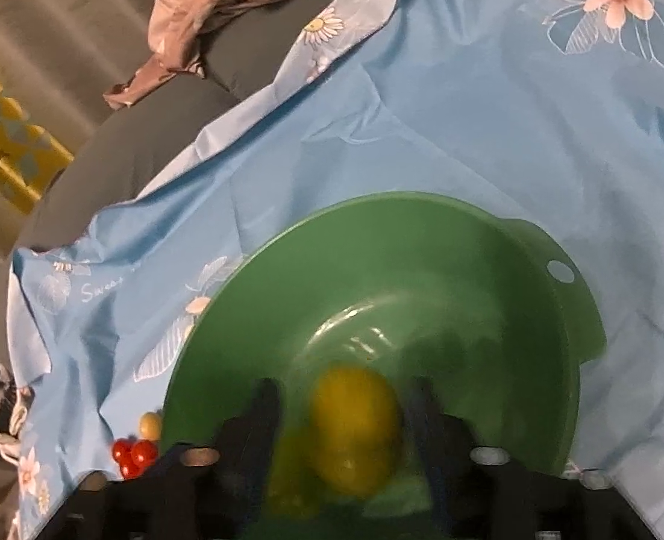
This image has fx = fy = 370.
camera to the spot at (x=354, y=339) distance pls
9.3 inches
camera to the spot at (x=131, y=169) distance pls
20.0 inches
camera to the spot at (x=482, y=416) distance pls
6.4 inches
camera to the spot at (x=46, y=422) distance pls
17.9 inches
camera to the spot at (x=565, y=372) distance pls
3.8 inches
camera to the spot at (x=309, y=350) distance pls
9.6 inches
